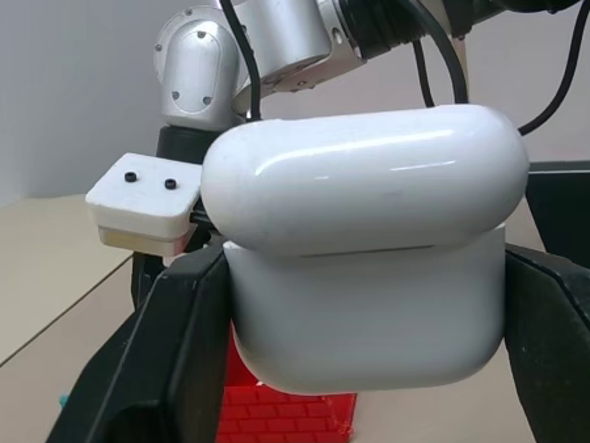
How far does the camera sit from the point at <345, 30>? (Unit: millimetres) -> It's roughly 280 millimetres from the lens.
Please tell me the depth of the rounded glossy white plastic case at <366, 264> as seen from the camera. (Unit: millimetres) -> Roughly 87 millimetres from the viewpoint.
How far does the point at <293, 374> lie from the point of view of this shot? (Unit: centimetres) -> Somewhere near 9.2 centimetres.
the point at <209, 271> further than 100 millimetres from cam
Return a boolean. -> false
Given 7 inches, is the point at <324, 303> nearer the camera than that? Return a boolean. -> true
